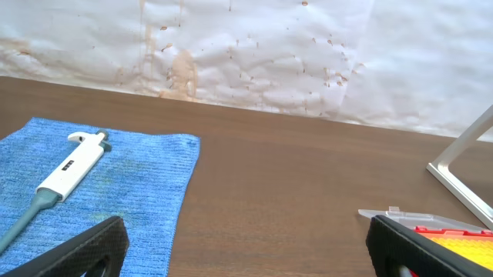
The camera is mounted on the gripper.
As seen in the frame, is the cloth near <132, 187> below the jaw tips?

no

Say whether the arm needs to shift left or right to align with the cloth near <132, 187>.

left

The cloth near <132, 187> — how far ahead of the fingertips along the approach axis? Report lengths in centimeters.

19.0

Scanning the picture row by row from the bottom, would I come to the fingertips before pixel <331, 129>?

yes

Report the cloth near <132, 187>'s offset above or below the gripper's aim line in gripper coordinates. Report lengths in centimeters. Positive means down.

13.4

